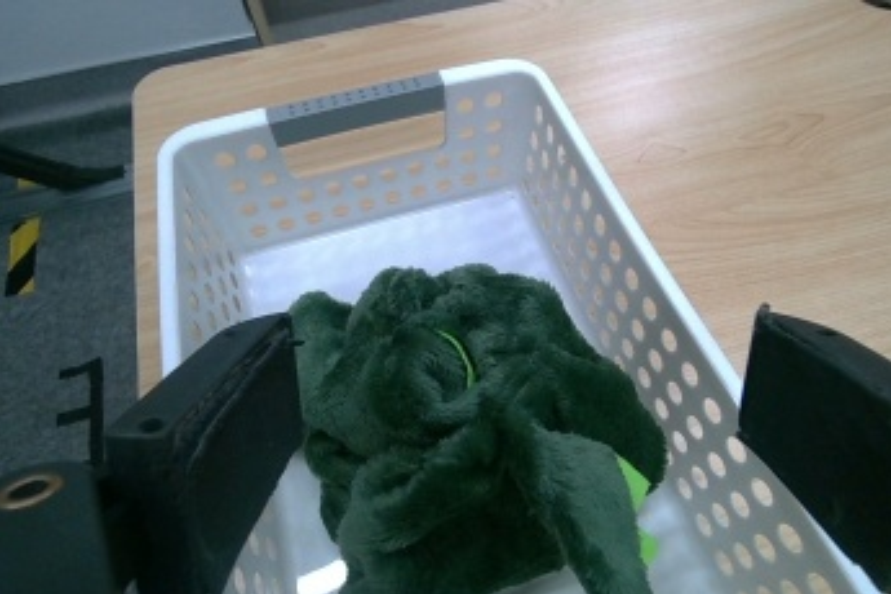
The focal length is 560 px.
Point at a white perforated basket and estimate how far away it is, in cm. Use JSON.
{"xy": [502, 200], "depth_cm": 31.0}
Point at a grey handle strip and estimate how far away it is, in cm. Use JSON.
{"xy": [388, 102], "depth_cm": 25.2}
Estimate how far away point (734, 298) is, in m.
0.280
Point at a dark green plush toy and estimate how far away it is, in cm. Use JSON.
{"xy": [479, 424], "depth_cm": 15.7}
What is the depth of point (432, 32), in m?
0.401
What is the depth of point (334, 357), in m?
0.206
